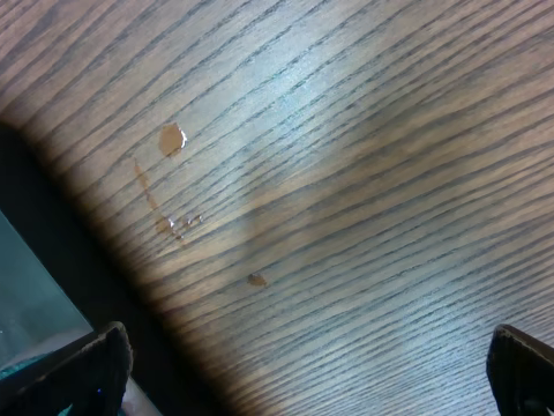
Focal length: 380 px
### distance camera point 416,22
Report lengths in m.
0.149m

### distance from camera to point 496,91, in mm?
150mm

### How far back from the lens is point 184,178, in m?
0.181m

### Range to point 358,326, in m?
0.187m

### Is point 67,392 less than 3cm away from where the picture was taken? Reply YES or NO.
NO

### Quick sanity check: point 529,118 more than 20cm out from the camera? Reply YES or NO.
NO

